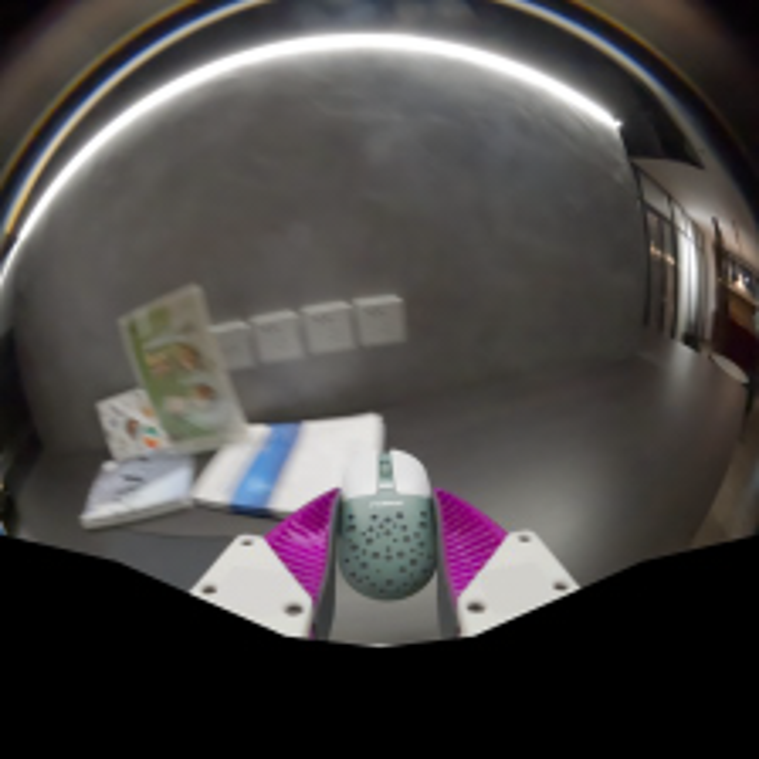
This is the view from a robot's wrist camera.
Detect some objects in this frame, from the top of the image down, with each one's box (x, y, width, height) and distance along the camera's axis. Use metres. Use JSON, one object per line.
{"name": "green book", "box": [119, 285, 128, 169], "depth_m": 0.444}
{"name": "white wall socket", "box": [352, 295, 55, 51], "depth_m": 0.572}
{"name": "white wall socket", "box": [302, 302, 54, 50], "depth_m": 0.559}
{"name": "white wall socket", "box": [251, 312, 54, 51], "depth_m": 0.545}
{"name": "white wall socket", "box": [210, 322, 44, 47], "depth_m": 0.531}
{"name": "white and blue towel", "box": [193, 413, 190, 105], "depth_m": 0.443}

